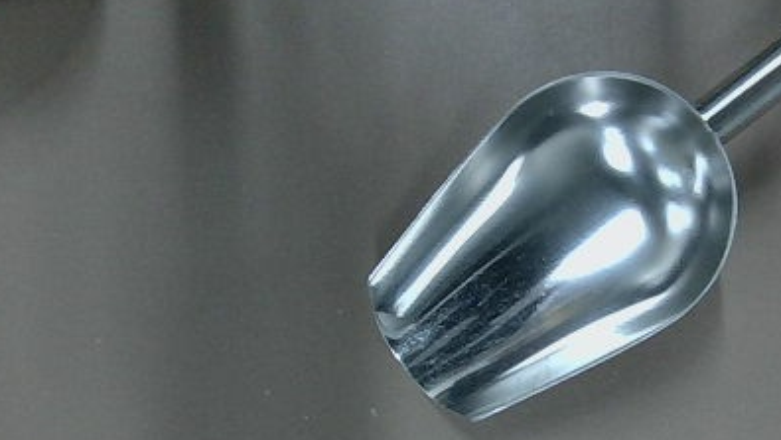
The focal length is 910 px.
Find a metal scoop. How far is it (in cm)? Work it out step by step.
Position in the image: (561, 249)
Endpoints: (579, 75), (735, 231)
Size in pixels = sqrt((735 - 579)**2 + (231 - 75)**2) = 221 px
Actual size ~ 7.9 cm
Depth = focal length * actual size / size in pixels = 910 * 7.9 / 221 = 32.5 cm
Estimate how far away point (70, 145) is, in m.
0.371
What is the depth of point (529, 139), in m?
0.339
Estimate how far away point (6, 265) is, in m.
0.371
